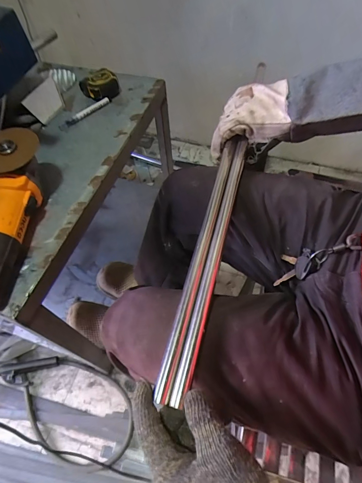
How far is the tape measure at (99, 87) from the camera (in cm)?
68.7
